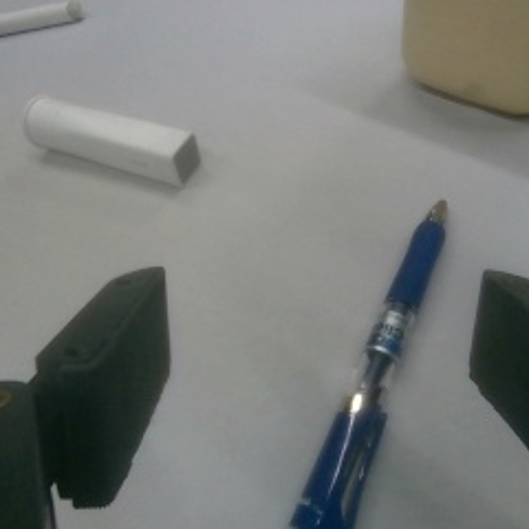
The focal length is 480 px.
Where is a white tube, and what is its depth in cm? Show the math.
Location: (148, 148)
Edges: (106, 163), (118, 116)
Apparent span = sqrt((118 - 106)^2 + (163 - 116)^2) = 49 px
True span: about 2.3 cm
Depth = focal length * true span / apparent span = 480 * 2.3 / 49 = 22.5 cm
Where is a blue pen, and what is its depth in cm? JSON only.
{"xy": [327, 508], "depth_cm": 12.6}
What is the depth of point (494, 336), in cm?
9.1
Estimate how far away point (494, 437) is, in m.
0.14
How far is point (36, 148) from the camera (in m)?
0.26
